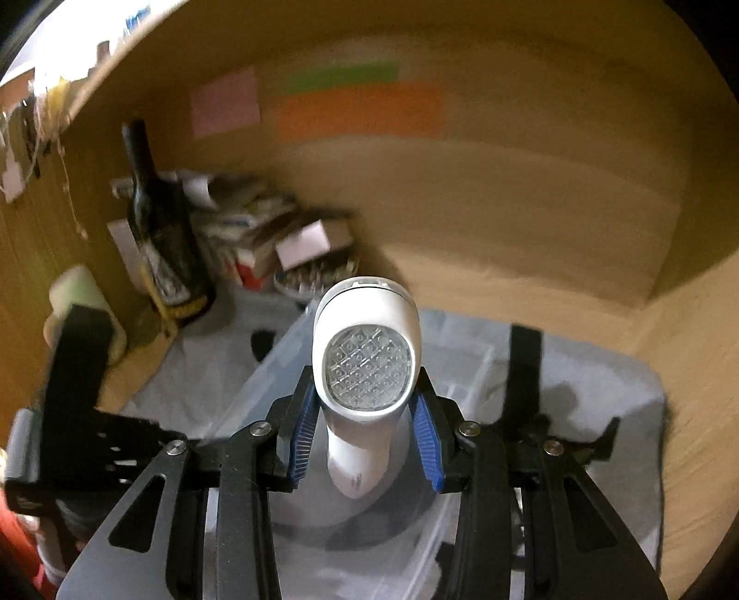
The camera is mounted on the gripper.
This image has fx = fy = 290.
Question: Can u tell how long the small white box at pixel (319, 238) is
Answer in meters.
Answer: 0.094 m

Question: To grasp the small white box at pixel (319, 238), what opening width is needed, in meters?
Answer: 0.038 m

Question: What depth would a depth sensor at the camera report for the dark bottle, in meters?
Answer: 0.238 m

